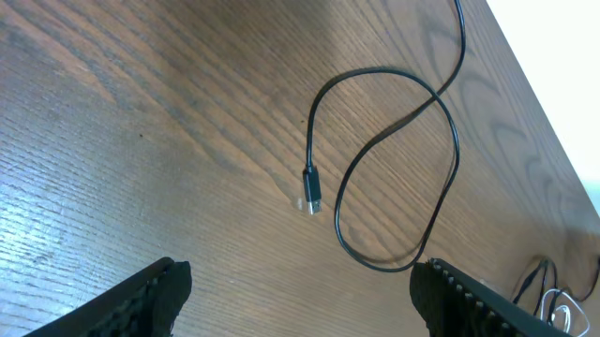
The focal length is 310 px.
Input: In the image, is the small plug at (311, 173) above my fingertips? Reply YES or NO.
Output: YES
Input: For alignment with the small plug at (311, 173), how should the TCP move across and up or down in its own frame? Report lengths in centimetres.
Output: right 0.9; down 5.8
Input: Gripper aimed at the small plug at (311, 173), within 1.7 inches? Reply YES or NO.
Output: NO
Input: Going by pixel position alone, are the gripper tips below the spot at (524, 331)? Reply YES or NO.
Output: NO
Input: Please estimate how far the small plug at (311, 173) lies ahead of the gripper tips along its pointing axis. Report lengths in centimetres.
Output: 18.5
